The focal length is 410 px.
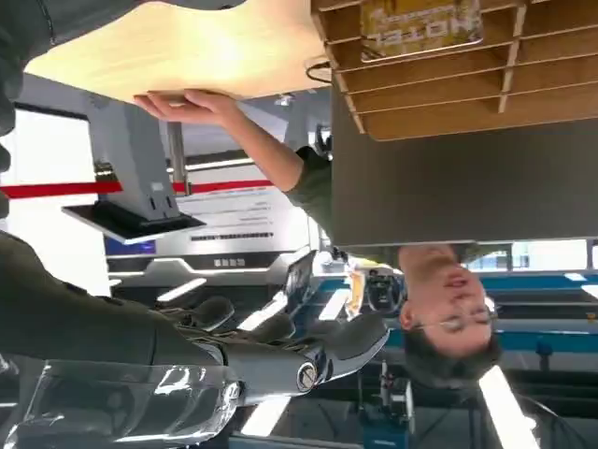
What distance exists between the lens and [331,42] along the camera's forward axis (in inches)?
9.01

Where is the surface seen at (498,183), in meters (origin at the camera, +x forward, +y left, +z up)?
(0.377, -0.183, 0.037)

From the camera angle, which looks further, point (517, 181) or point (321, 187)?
point (321, 187)

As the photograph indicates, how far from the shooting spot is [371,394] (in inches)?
93.53

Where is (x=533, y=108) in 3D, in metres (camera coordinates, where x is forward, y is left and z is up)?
(0.292, -0.166, 0.082)

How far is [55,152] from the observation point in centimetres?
349.2

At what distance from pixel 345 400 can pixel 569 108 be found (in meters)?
3.527

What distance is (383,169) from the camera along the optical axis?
401 millimetres

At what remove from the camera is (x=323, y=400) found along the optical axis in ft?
11.266

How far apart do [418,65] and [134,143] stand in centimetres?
137.1

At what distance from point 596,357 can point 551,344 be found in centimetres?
34.1

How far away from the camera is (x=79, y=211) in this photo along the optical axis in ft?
4.540

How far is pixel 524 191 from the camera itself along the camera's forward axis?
14.56 inches

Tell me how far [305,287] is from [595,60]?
5619 millimetres

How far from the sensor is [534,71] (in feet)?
0.875

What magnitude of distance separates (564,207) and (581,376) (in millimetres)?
3727

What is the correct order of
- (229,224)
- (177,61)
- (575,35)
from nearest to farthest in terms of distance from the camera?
(575,35) < (177,61) < (229,224)

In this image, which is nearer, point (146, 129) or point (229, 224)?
point (146, 129)

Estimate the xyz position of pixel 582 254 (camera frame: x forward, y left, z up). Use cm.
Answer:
(524.6, -361.1, -38.9)

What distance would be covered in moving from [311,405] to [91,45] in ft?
11.233

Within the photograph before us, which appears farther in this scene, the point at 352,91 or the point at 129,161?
the point at 129,161

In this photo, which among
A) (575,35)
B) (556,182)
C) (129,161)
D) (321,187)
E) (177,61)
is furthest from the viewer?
(129,161)

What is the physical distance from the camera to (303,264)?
18.515ft
